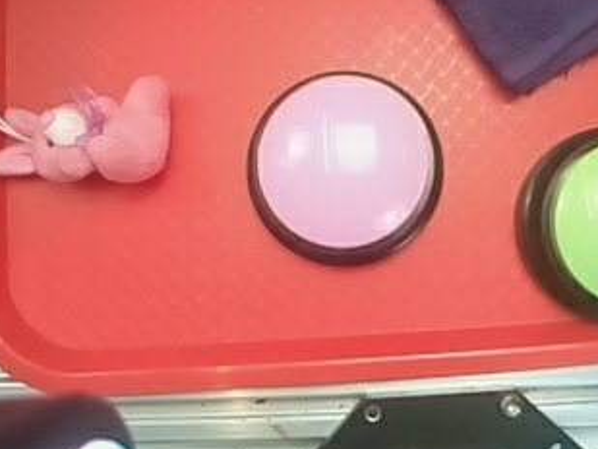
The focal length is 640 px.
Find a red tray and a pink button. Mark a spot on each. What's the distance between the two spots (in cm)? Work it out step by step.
Red tray: at (382, 314), depth ≈ 28.3 cm
Pink button: at (345, 163), depth ≈ 26.1 cm
Offset across the image ≈ 6.7 cm
Depth offset = 28.3 - 26.1 = 2.2 cm
Total distance = sqrt(offset across the image^2 + depth offset^2) = sqrt(6.7^2 + 2.2^2) = 7.1 cm
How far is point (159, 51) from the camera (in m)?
0.291
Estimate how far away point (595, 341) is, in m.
0.272
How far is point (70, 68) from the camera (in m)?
0.292
